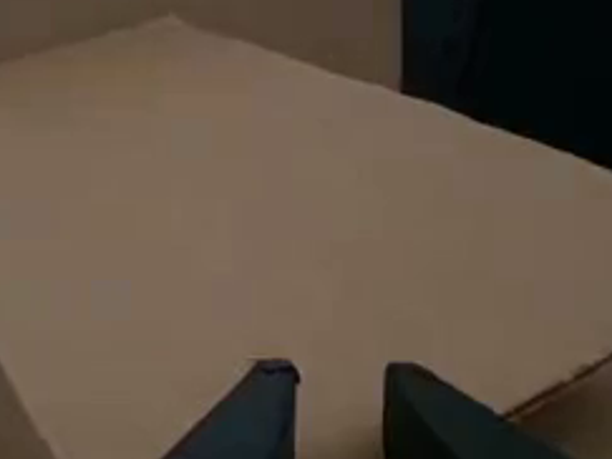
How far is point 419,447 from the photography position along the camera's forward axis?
86 mm

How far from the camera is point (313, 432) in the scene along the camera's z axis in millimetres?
115

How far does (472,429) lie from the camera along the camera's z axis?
0.084 m

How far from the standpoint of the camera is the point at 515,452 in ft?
0.257

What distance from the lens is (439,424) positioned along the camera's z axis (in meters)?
0.084
